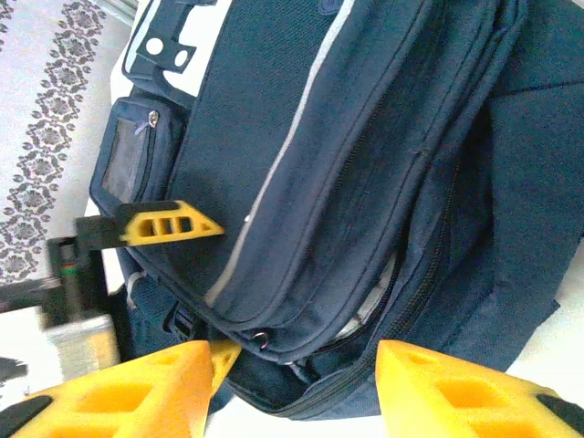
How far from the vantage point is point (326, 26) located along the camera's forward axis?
201mm

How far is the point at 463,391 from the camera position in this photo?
0.235ft

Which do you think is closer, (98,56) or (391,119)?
(391,119)

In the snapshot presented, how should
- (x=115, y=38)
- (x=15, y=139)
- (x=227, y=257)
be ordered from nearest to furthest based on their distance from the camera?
(x=227, y=257)
(x=15, y=139)
(x=115, y=38)

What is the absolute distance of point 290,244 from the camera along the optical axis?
0.18 m

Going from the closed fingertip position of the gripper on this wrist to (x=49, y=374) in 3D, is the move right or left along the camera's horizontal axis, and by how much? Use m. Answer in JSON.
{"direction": "left", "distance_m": 0.101}

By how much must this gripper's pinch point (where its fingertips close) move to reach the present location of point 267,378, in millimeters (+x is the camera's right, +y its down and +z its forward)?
(-16, 65, 137)

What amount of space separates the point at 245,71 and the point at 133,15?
663 millimetres

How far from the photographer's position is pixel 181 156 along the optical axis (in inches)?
11.27

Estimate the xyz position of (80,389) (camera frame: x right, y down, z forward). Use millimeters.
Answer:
(-39, 31, 66)

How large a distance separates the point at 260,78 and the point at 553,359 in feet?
0.73

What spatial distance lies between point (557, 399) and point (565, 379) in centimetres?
13.7

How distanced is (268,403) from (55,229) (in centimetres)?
63.3

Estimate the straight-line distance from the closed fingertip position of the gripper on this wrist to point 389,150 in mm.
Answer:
106

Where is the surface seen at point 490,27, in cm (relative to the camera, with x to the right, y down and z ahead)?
(8.0, -7.9, 14.3)

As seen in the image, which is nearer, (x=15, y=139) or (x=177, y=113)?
(x=177, y=113)

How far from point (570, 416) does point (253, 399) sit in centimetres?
19.4

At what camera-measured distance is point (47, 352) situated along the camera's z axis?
0.15 metres

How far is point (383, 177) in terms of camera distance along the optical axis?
0.538ft

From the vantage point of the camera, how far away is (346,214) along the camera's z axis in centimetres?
17.3

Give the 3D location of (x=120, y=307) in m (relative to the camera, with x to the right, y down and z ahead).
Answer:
(-0.118, 0.058, 0.245)

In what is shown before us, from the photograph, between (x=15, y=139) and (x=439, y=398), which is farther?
(x=15, y=139)

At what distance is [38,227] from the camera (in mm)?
650

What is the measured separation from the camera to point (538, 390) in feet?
0.21

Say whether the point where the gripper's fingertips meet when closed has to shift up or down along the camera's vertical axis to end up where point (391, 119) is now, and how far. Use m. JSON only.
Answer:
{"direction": "up", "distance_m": 0.081}

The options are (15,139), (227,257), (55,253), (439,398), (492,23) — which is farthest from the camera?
(15,139)
